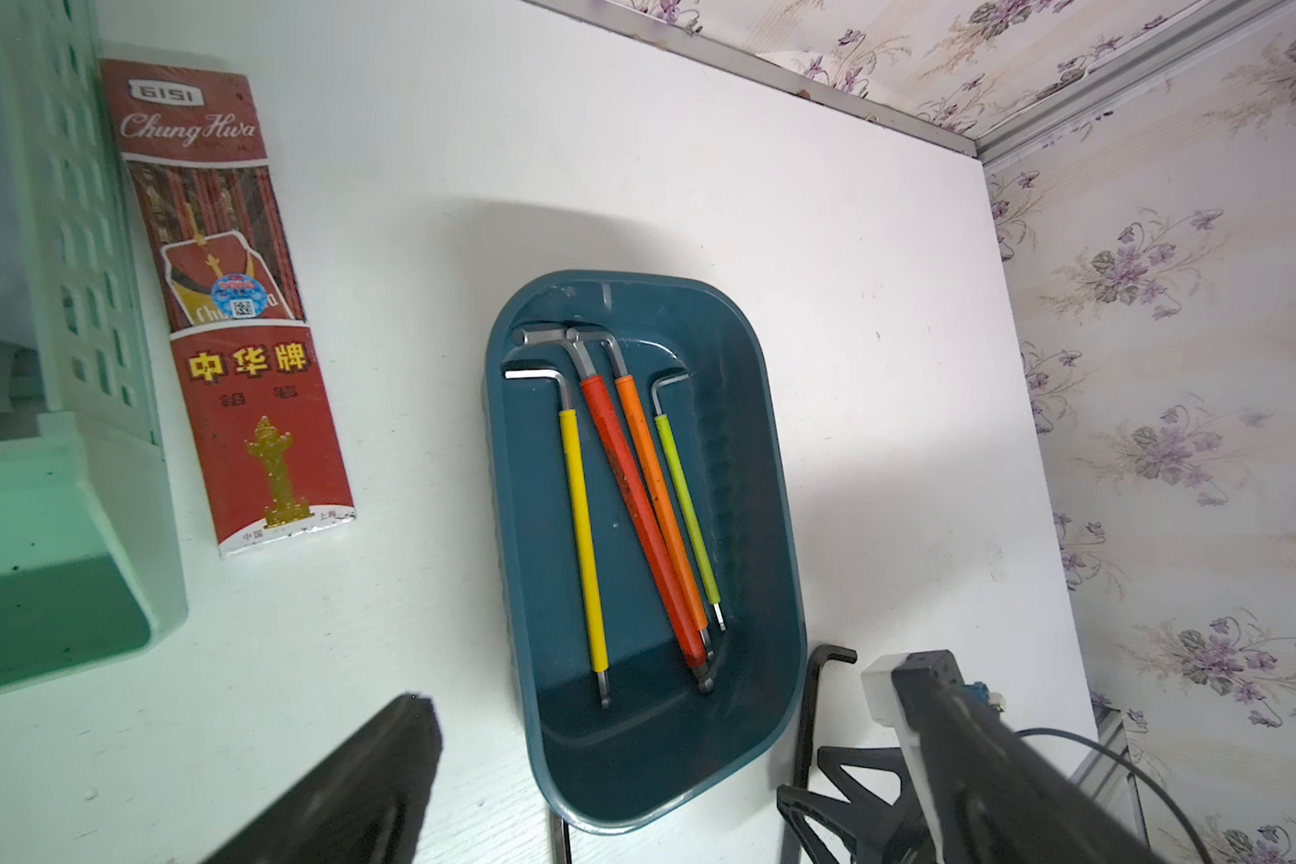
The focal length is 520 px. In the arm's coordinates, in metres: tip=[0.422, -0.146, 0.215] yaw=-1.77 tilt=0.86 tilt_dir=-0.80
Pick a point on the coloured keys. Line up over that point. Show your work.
Coloured keys: pixel (641, 511)
Where the gripper would land: (460, 600)
Offset right in the image ≈ 0.097 m
Offset up in the image ≈ 0.044 m
Image right, in the arm's axes = (cos(yaw), sin(yaw)) = (cos(-1.77), sin(-1.77)) = (-0.198, -0.980)
Image up, in the arm's axes = (-sin(yaw), cos(yaw)) = (0.980, -0.198)
Move = offset right · image right + offset up · image up = 0.097 · (-0.198, -0.980) + 0.044 · (0.980, -0.198) = (0.024, -0.104) m
Target = tip + move = (0.422, -0.146) + (0.024, -0.104) = (0.446, -0.250) m
Distance to move = √(0.024² + (-0.104)²) = 0.107 m
Lined up before the move (within 0.02 m)? 0.107 ≥ 0.02, so no
